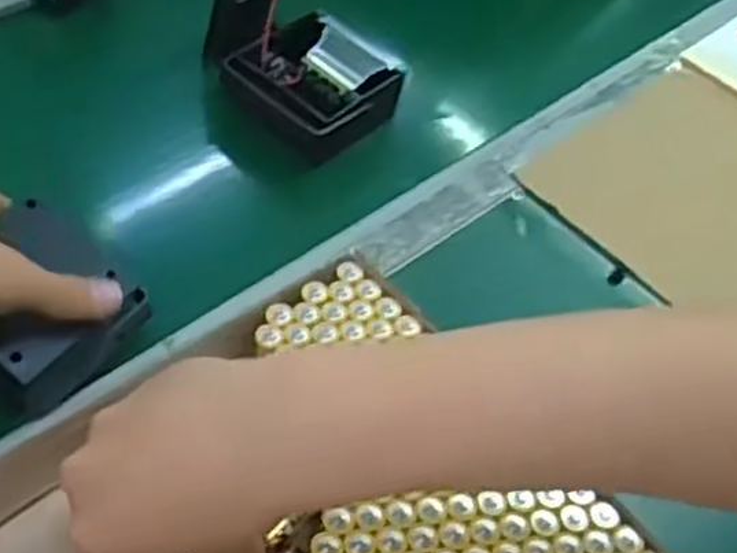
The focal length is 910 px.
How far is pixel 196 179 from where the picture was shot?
0.751m

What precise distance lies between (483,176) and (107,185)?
0.313 meters

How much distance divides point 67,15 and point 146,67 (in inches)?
2.76

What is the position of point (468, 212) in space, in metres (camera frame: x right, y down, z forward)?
(0.061, -0.040, 0.591)

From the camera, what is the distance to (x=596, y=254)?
585 mm

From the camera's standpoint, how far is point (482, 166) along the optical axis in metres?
0.623

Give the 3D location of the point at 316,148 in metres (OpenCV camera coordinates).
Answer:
(-0.036, -0.083, 0.605)

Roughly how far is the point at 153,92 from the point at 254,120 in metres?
0.143

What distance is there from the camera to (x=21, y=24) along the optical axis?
663 millimetres

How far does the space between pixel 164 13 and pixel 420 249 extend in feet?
0.977

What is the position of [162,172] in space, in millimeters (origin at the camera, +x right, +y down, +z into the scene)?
(-170, -86, 743)

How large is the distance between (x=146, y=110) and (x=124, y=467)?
45.0cm

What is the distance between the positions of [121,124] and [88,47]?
65 mm

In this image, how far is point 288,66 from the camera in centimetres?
63.7

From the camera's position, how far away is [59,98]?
696mm

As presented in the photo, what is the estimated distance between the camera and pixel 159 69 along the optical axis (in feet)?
2.328

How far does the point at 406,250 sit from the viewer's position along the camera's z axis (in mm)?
568

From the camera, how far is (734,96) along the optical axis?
2.325ft
